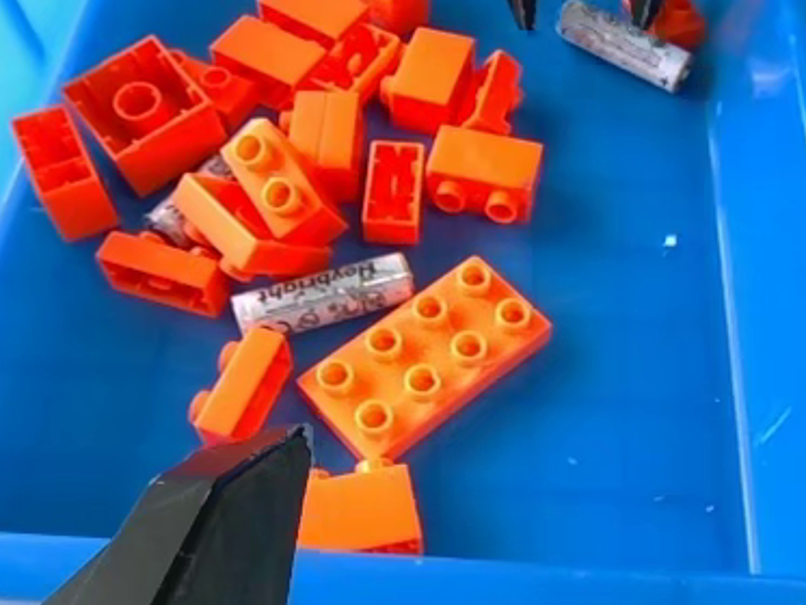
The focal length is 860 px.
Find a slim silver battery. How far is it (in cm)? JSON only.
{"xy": [586, 27], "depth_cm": 26.0}
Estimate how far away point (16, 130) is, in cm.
20.9
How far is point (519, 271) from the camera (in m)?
0.226
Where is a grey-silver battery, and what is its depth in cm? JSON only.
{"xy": [160, 217], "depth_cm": 20.7}
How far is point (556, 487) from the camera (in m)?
0.200
